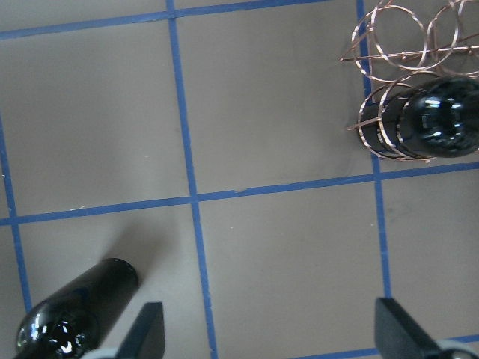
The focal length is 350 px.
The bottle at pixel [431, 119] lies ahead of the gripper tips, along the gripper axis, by 0.137 m.
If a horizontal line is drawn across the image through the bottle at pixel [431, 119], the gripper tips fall below it.
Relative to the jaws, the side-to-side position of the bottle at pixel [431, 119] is 0.146 m to the right.
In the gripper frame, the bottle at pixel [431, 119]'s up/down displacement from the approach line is 0.097 m up.
